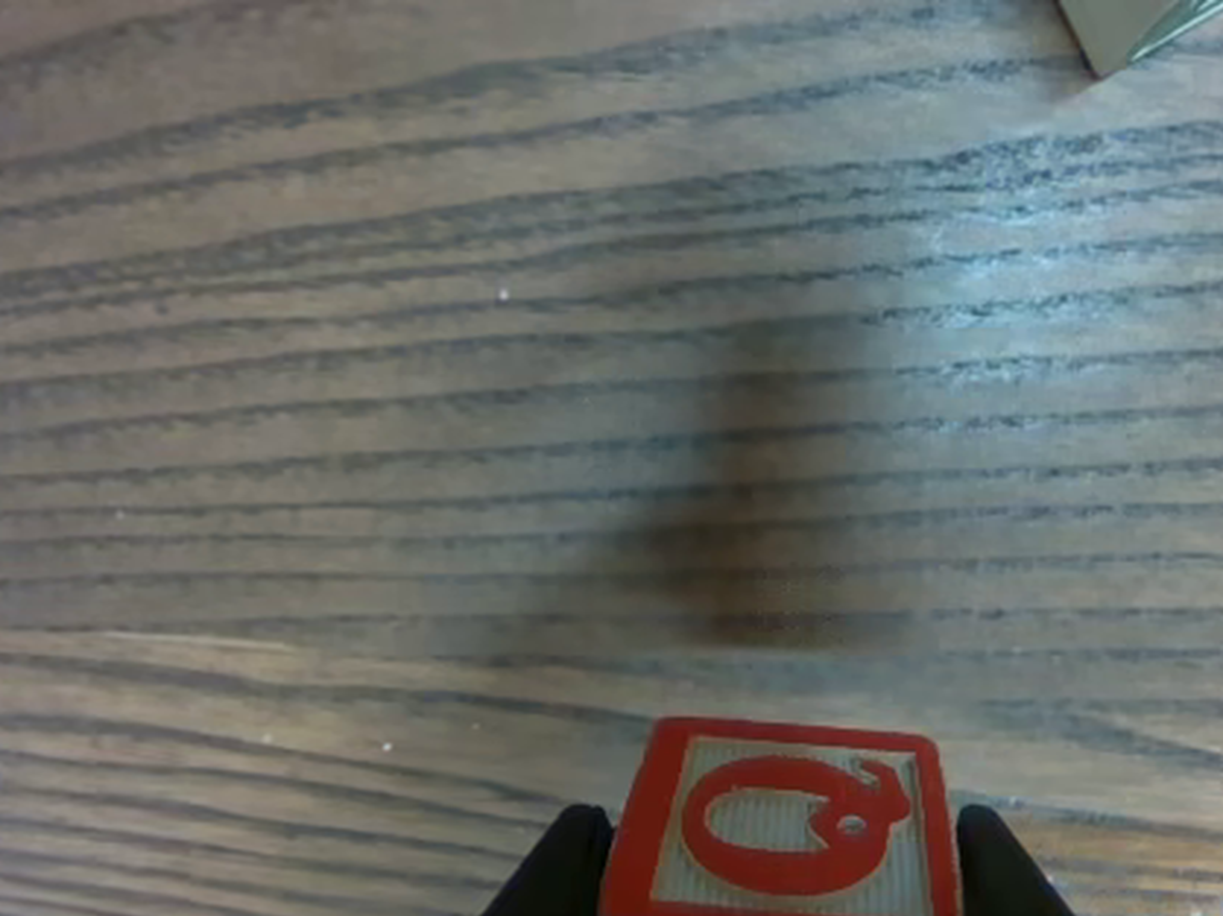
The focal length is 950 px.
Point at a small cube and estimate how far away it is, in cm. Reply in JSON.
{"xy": [782, 888], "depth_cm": 7.6}
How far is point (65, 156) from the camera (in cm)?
13.7
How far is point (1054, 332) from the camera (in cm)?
13.3
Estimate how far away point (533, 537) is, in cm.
14.1
